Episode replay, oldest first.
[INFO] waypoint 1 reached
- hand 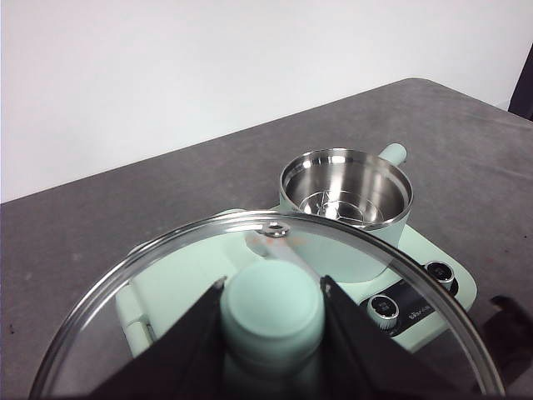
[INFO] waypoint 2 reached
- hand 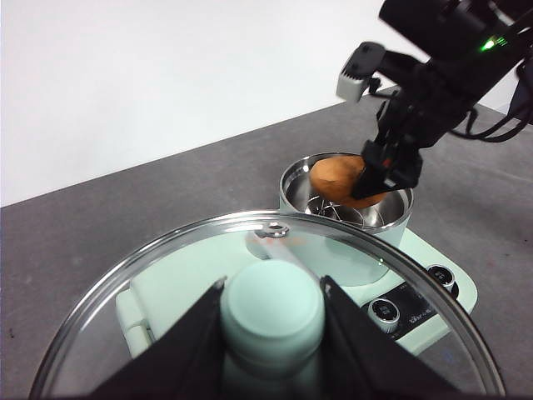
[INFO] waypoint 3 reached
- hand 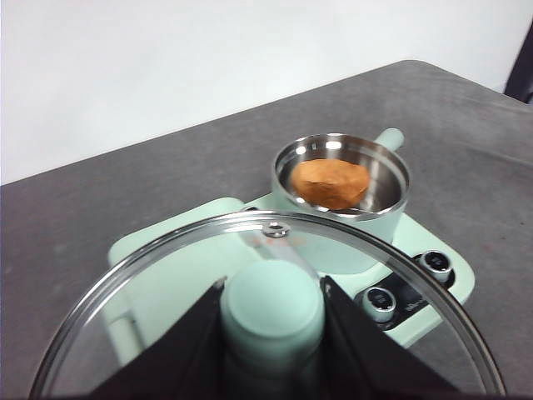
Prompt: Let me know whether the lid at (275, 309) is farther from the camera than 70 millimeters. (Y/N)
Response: Y

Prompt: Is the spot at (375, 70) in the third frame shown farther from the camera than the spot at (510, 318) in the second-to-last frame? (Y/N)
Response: Y

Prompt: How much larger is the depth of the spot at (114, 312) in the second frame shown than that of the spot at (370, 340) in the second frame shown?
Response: 73 millimeters

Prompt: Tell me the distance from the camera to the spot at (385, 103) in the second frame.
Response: 387 millimeters

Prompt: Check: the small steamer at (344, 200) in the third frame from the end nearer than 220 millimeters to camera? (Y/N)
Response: N

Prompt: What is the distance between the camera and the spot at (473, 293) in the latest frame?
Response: 479 millimeters

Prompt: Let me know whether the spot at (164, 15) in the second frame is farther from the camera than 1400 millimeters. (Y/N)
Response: N

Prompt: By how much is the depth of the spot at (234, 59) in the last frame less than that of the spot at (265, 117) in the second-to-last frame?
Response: 117 millimeters

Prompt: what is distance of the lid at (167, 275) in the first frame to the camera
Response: 173 millimeters

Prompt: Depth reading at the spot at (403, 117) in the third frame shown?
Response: 808 millimeters

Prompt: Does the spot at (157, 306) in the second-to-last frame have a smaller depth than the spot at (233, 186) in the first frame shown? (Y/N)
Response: Y

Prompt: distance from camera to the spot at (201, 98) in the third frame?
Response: 758 millimeters

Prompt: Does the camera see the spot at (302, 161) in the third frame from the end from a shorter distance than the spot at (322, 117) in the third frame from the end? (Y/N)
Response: Y

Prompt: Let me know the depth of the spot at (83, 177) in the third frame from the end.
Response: 704 millimeters

